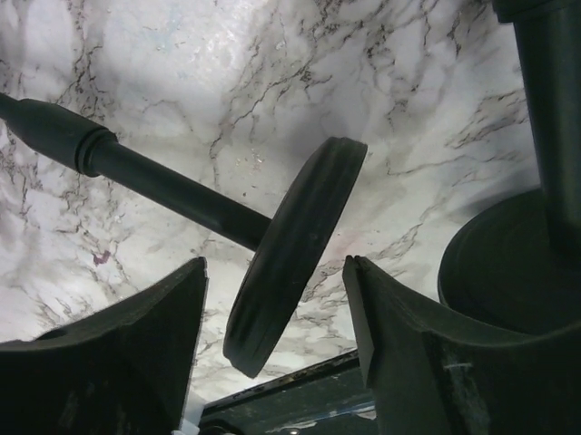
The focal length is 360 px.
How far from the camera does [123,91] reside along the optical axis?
0.186 meters

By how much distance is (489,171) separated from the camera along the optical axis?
179 mm

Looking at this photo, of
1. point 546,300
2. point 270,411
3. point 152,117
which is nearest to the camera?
point 546,300

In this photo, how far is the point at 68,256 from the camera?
29.3cm

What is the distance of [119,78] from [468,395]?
20.0cm

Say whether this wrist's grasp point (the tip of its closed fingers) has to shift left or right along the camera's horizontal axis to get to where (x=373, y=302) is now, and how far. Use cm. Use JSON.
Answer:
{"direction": "right", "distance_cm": 3.2}

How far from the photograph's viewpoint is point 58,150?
0.156 m

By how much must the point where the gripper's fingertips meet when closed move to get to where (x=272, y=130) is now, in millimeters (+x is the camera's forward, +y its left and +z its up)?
(36, 5, 66)

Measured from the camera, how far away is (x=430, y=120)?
0.168m

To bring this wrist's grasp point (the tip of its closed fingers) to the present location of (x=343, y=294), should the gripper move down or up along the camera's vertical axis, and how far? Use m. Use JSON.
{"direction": "down", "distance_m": 0.036}

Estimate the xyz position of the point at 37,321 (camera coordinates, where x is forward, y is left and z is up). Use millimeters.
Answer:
(380, 276, -110)

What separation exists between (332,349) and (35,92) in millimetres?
283

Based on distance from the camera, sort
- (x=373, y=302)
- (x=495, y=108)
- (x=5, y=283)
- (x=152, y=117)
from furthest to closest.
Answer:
1. (x=5, y=283)
2. (x=152, y=117)
3. (x=495, y=108)
4. (x=373, y=302)

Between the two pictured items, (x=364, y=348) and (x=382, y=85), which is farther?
(x=382, y=85)

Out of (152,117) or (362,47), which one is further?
(152,117)

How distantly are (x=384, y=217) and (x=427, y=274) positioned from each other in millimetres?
56

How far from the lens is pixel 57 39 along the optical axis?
0.571 ft

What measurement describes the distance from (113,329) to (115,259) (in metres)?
0.231

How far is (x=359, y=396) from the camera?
358 millimetres

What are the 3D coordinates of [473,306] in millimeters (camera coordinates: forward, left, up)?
(147, -75, -36)

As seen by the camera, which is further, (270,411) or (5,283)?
(270,411)

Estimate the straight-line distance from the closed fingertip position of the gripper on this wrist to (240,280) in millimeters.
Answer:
130

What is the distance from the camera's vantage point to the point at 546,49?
102mm

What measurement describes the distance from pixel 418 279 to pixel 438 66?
13.9 centimetres

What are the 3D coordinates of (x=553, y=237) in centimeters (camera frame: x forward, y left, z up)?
(14.1, -10.4, -0.7)

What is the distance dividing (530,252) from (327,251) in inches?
4.59

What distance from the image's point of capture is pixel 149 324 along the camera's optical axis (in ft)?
0.300
